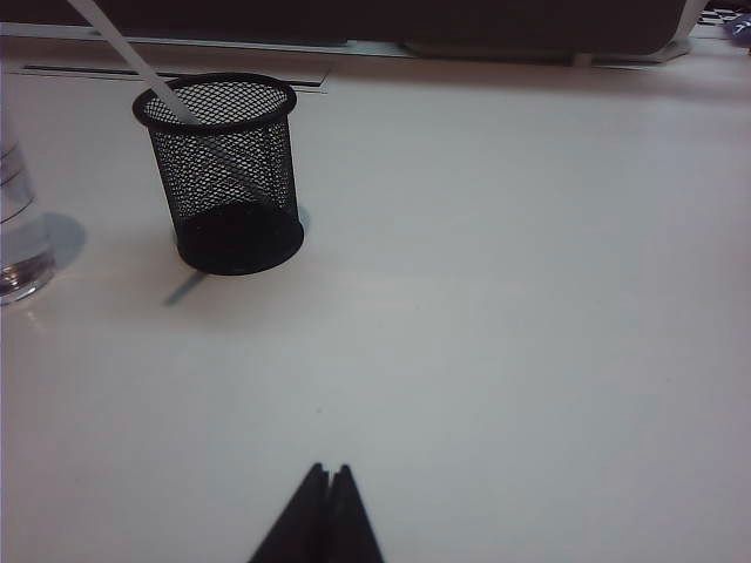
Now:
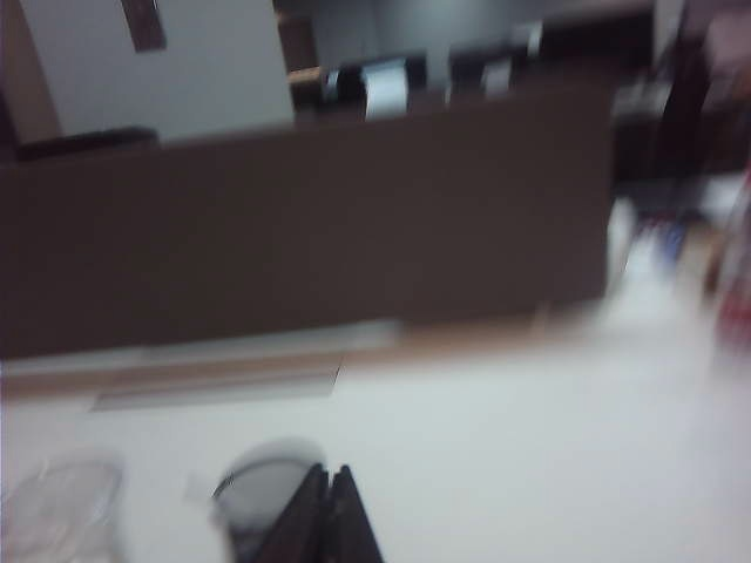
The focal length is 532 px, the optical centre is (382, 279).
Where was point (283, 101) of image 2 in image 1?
out of view
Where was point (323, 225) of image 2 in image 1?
out of view
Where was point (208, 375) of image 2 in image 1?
[161, 66]
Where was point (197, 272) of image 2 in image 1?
out of view
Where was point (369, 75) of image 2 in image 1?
out of view
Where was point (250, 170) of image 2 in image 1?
out of view
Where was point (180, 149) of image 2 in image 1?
out of view
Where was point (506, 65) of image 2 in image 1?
out of view
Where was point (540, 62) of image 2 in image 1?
out of view
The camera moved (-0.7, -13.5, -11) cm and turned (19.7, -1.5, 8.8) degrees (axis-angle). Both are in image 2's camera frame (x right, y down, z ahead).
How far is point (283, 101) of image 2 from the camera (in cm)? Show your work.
Same point in image 1: out of view, so can't triangulate
Estimated depth ~ 206.5 cm
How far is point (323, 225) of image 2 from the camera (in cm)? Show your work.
Same point in image 1: out of view, so can't triangulate
Estimated depth ~ 82.2 cm
